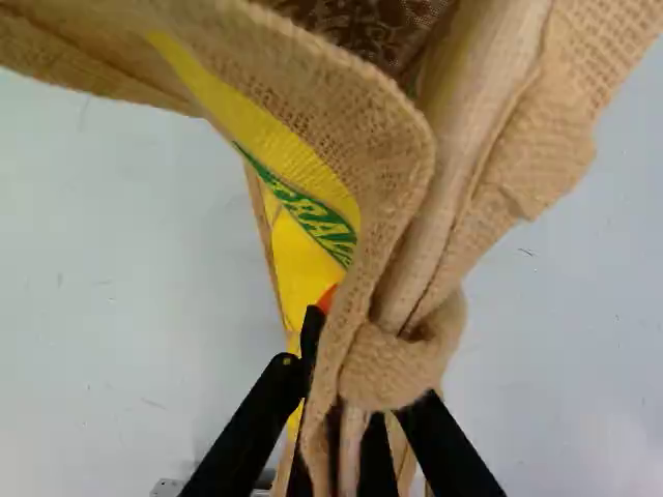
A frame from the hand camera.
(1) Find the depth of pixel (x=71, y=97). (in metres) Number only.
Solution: 0.398
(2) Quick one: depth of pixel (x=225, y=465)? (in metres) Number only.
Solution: 0.083
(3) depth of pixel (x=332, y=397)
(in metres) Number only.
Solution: 0.106
